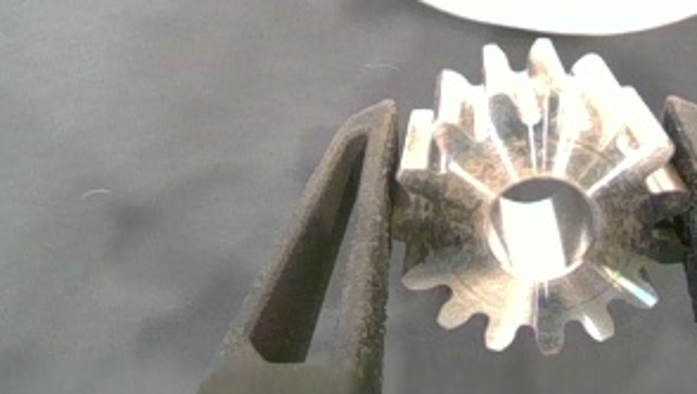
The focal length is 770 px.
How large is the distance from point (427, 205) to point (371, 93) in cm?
9.7

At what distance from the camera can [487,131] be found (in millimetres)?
104

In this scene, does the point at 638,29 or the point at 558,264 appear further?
the point at 638,29

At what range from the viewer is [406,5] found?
19.1 cm

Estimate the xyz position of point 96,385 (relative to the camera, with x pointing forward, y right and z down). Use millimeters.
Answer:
(249, -75, 57)

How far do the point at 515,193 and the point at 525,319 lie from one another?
19mm

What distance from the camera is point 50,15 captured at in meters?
0.21

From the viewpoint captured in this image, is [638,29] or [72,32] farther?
[72,32]

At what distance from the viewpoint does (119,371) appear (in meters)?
0.25

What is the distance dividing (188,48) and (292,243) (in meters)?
0.13

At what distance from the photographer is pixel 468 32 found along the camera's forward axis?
0.19 m

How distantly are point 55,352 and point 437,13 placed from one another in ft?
0.51

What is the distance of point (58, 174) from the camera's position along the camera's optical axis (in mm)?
226

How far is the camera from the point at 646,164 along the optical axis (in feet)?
0.33

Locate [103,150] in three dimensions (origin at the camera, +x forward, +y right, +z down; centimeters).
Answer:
(22.1, -6.6, -1.3)

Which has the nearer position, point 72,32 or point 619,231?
point 619,231

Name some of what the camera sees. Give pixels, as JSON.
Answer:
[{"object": "gear", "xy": [534, 193]}]

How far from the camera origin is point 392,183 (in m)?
0.11
